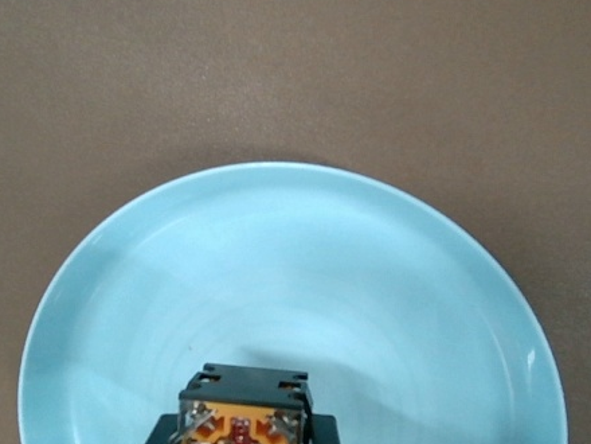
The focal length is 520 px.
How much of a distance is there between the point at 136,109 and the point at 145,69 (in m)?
0.014

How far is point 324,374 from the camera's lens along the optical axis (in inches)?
7.05

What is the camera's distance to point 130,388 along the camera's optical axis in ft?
0.611

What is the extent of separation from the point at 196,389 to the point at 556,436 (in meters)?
0.116

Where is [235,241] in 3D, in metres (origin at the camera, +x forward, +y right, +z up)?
(0.177, -0.020, -0.007)

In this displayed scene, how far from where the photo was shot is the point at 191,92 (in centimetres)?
18.3

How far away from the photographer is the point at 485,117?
0.572 feet

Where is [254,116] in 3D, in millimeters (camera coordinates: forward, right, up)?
(182, -14, 36)

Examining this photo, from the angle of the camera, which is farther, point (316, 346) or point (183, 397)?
point (316, 346)

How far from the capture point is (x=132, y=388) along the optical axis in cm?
18.6

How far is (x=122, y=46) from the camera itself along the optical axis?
18.5cm

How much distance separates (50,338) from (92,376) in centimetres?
2.1

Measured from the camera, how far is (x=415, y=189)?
17.8 cm

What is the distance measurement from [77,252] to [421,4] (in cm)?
13.8

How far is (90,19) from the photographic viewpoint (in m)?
0.185

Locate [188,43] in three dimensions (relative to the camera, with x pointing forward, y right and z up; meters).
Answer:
(0.182, -0.037, 0.061)

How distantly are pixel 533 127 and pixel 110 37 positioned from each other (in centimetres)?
14.6

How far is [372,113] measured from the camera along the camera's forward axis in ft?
0.583

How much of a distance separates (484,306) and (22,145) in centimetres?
17.2

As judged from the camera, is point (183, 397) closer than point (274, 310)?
Yes

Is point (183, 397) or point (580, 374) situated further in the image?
point (580, 374)
